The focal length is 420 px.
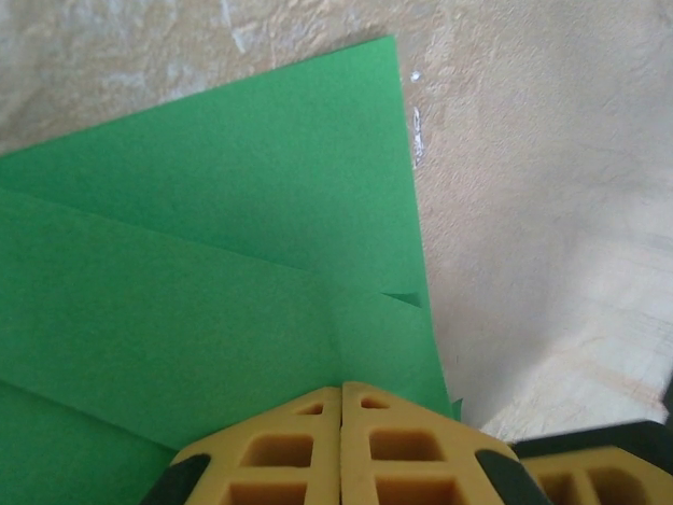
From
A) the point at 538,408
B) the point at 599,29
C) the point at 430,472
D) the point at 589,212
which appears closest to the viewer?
the point at 430,472

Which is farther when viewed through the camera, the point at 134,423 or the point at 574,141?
the point at 574,141

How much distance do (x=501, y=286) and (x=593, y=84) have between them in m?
0.07

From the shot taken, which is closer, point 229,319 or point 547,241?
point 229,319

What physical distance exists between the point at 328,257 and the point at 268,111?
29mm

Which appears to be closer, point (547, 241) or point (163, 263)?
point (163, 263)

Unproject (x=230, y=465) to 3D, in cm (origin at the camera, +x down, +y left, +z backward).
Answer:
(3.1, 1.5, -6.1)

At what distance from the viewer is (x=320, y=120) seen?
2.79 inches

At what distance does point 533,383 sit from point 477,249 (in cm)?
8.8

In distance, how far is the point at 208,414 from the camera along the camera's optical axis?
0.234 feet

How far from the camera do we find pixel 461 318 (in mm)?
120

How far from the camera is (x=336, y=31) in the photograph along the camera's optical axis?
0.07 meters

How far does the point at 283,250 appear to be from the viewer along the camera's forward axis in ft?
0.24

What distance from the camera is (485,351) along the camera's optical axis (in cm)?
13.5

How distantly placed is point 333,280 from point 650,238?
0.731 ft

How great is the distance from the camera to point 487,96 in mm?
100

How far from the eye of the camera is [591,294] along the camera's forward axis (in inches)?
7.36

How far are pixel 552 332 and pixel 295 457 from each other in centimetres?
13.4

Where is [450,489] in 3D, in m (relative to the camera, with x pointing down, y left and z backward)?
(0.034, -0.016, -0.059)

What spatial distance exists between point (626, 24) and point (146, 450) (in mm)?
180

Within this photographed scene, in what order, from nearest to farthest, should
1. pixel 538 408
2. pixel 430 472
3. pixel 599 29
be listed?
pixel 430 472
pixel 599 29
pixel 538 408

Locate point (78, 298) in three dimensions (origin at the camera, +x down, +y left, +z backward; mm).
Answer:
(6, 34, -54)

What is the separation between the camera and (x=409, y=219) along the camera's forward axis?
91mm
